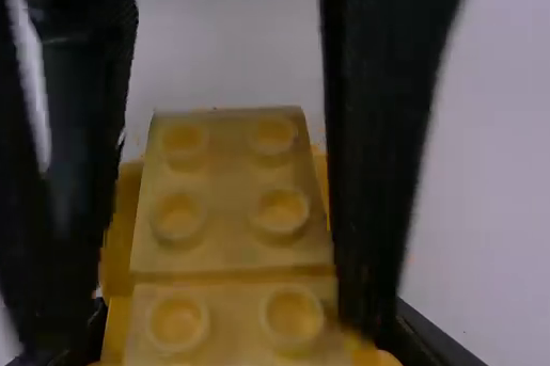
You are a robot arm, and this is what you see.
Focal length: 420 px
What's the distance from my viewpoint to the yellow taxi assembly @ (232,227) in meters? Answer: 0.068
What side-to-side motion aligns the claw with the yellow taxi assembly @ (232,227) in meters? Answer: 0.002 to the left
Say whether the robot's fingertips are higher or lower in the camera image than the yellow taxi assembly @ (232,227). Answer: lower
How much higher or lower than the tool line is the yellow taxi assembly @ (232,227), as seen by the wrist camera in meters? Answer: 0.034 up
